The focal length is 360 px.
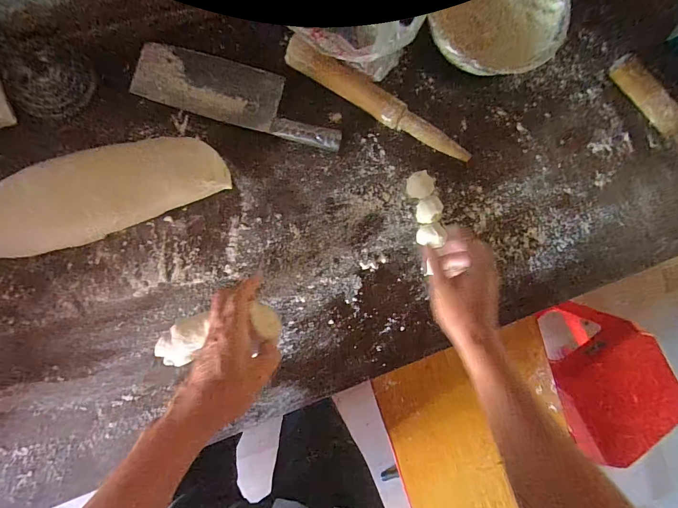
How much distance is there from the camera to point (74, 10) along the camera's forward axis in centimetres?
43.9

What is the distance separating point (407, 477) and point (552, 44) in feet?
2.775

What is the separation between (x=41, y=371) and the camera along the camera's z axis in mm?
469

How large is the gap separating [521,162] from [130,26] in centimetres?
60.8

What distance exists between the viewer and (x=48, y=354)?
0.472 meters

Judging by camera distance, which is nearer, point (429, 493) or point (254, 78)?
point (254, 78)

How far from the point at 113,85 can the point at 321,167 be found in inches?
11.87

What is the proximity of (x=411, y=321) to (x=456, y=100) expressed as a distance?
1.172 ft

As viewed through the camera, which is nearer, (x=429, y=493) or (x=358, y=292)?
(x=358, y=292)

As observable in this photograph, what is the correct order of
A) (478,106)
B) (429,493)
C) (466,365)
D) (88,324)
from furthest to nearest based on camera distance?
(429,493), (478,106), (88,324), (466,365)

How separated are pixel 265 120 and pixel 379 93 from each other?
170 millimetres

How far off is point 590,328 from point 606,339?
315mm

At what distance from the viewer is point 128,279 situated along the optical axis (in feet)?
1.597

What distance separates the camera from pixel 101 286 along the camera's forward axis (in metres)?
0.483

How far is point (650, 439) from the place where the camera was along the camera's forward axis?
0.867 metres

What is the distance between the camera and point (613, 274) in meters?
0.633

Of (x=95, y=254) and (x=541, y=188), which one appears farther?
(x=541, y=188)

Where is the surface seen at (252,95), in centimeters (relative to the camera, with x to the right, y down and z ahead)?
(-12.3, -22.6, 50.8)

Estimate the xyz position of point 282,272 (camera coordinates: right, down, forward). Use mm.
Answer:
(-83, 27, 522)

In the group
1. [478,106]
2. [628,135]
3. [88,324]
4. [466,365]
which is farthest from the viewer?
[628,135]

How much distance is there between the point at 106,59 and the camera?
18.66 inches

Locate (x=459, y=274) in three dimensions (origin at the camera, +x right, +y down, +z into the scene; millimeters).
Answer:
(136, 24, 403)

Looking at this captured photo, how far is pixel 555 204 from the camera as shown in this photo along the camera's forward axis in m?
0.602
